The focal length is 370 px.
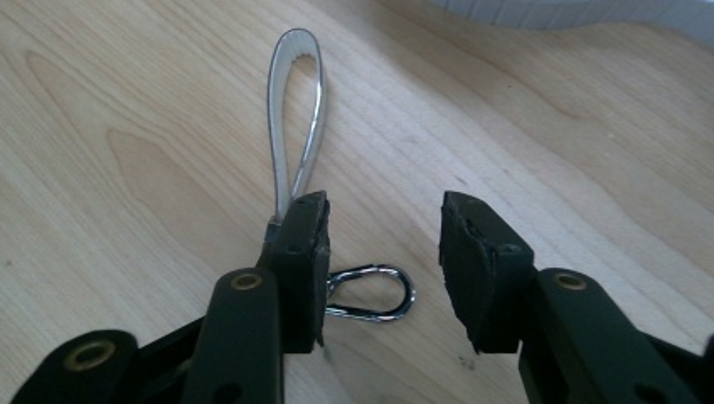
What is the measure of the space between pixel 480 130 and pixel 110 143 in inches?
6.15

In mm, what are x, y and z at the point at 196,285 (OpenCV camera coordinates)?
(-64, 34, 146)

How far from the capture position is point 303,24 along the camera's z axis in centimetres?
15.7

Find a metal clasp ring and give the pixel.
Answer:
(374, 292)

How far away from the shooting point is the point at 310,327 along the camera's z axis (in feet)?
0.25

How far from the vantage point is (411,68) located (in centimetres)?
14.9

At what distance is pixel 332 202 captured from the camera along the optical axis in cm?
14.5

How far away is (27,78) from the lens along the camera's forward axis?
0.17m

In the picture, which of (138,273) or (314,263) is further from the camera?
(138,273)

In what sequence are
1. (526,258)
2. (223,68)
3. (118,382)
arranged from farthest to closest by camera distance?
(223,68)
(526,258)
(118,382)

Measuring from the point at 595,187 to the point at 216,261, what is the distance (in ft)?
0.49

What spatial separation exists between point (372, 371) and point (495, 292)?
7.9cm

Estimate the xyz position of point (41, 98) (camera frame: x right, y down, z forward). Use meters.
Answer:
(-0.142, -0.047, 0.164)

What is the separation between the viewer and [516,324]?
76 millimetres

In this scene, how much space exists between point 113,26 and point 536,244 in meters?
0.20

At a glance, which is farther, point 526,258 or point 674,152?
point 674,152

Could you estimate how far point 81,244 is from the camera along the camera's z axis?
15.3 cm

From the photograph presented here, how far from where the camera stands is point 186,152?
0.15 metres
